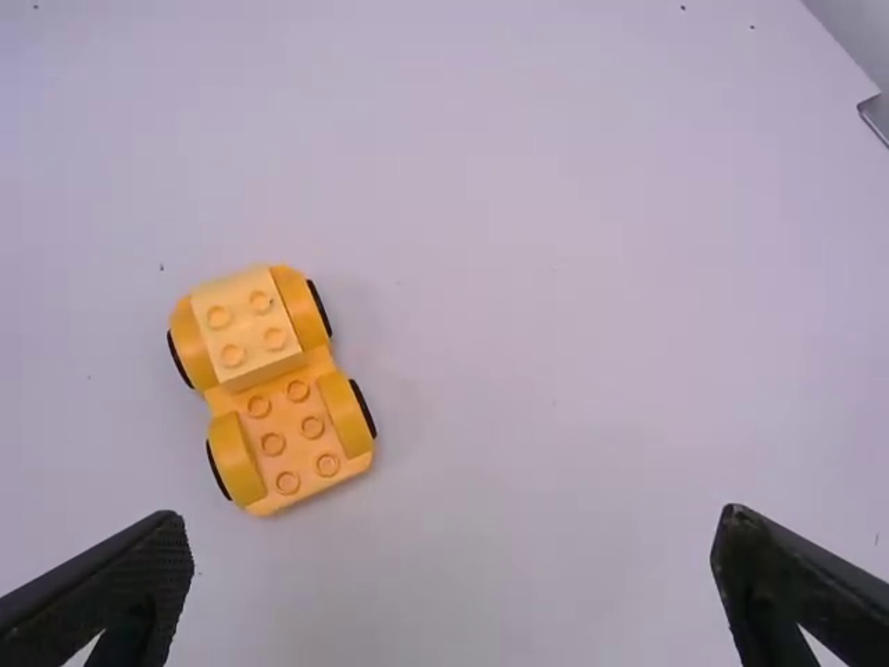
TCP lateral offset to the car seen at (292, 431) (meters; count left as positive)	+0.060
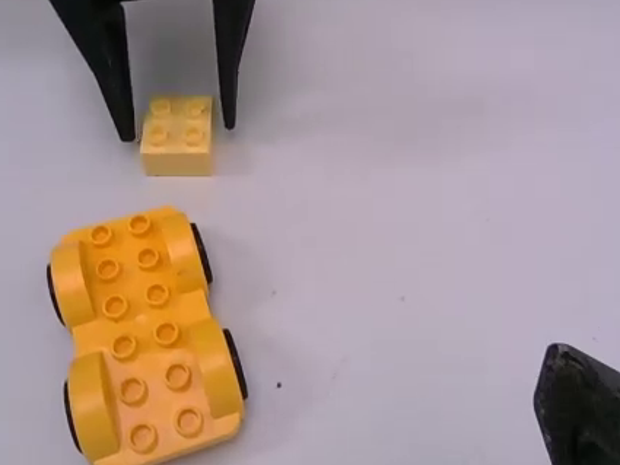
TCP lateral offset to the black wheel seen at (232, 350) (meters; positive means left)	+0.009
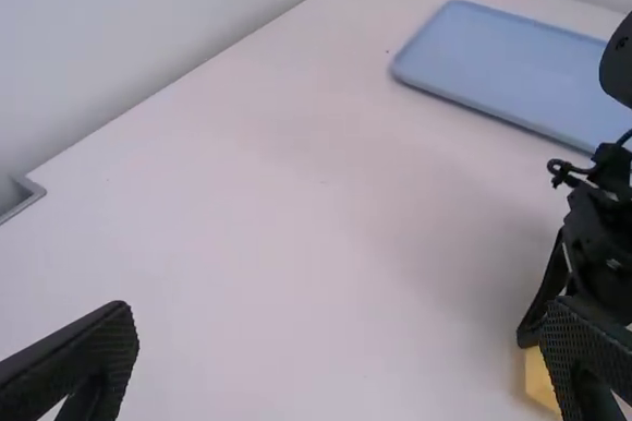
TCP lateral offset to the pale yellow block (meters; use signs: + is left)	-0.119
